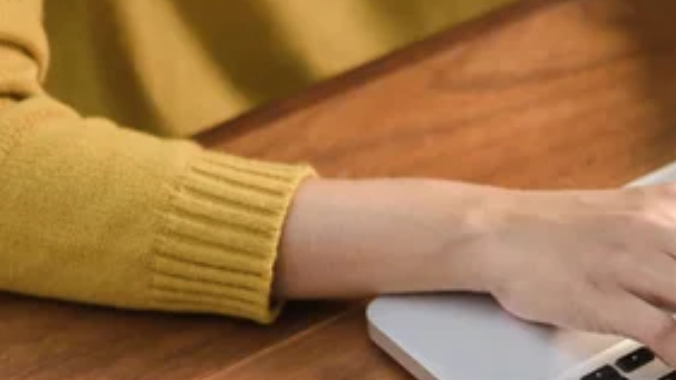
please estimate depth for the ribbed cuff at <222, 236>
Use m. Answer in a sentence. The distance from the camera to the ribbed cuff at <222, 236> is 1.053 m.
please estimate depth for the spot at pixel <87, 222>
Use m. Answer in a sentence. The distance from the camera to the spot at pixel <87, 222> is 1.055 m.
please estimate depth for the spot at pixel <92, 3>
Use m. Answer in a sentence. The distance from the camera to the spot at pixel <92, 3> is 1.257 m.
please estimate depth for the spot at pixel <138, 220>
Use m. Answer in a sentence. The distance from the camera to the spot at pixel <138, 220> is 1.057 m.
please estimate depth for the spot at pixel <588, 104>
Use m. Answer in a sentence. The distance from the camera to the spot at pixel <588, 104> is 1.199 m.
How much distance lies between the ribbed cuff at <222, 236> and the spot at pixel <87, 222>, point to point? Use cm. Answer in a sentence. The distance of the ribbed cuff at <222, 236> from the spot at pixel <87, 222> is about 6.2 cm.
